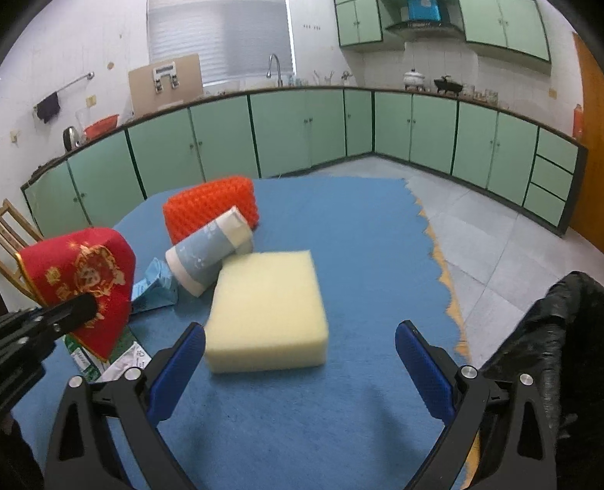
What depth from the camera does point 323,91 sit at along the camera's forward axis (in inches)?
67.56

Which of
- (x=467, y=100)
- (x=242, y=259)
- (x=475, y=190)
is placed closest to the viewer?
(x=242, y=259)

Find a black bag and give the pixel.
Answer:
(562, 340)

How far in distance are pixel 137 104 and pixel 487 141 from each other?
2.616 meters

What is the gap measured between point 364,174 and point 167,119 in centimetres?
157.0

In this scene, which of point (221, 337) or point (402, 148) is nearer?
point (221, 337)

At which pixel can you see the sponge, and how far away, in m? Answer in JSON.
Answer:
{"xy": [269, 309], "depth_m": 0.140}

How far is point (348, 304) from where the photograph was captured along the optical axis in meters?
0.181

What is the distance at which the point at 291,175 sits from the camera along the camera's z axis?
1943 mm

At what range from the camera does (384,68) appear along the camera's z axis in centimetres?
219.1

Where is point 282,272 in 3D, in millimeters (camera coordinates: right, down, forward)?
(-14, 20, 167)

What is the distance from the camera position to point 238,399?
0.122 m

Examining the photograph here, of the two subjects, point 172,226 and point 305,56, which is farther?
point 305,56

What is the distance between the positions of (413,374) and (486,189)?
6.962 feet

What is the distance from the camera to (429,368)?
0.070 meters

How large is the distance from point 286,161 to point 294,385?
74.18 inches

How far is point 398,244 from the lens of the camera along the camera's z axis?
0.237 m

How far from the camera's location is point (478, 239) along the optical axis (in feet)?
3.466

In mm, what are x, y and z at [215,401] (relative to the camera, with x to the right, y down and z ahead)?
(-56, 100, 120)
